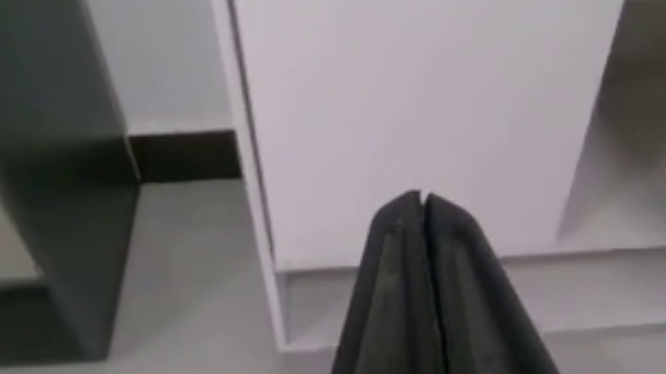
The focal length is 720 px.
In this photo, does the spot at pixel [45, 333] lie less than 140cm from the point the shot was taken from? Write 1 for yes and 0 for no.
1
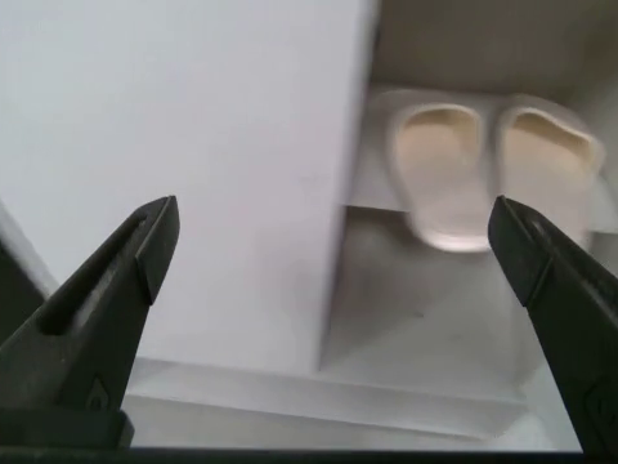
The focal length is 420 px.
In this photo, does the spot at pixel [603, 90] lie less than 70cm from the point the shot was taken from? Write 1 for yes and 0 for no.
1
